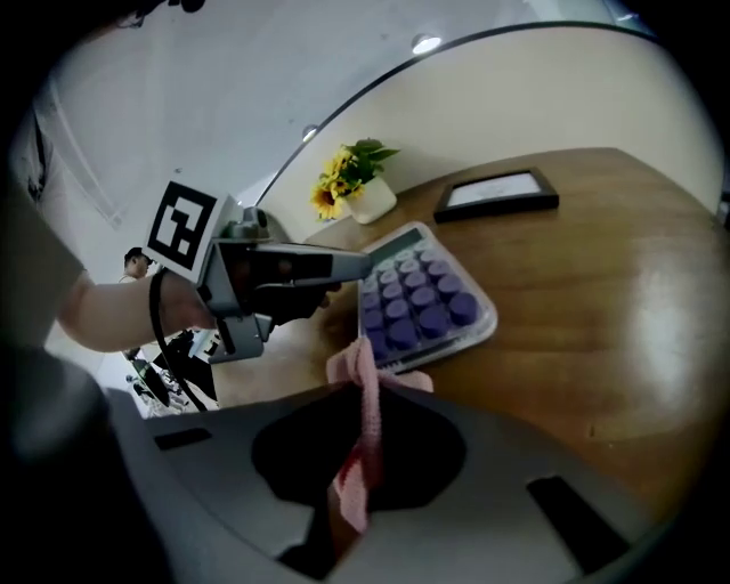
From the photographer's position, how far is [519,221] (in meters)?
0.141

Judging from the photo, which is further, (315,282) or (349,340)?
(349,340)

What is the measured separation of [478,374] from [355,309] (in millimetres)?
137

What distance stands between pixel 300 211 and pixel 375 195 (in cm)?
42.4

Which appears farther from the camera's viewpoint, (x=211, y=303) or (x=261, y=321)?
(x=261, y=321)

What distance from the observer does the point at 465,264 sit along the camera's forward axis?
0.493 ft

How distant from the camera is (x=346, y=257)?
14.9 cm

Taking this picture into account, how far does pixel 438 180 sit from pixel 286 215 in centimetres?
62.2

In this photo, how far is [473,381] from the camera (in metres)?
0.087

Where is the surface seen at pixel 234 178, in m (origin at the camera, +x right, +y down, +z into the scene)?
(-3.128, -2.750, 2.985)

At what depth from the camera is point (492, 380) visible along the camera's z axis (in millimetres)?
81

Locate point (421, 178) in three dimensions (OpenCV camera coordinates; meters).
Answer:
(0.138, -0.298, 0.379)

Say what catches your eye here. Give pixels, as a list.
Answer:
- pink cloth (370,402)
- calculator (422,298)

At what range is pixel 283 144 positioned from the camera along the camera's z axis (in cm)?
344.2

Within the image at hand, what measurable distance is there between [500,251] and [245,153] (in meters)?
5.220

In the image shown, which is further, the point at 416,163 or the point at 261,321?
the point at 416,163

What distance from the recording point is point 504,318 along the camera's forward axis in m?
0.099

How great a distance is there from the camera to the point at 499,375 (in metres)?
0.080
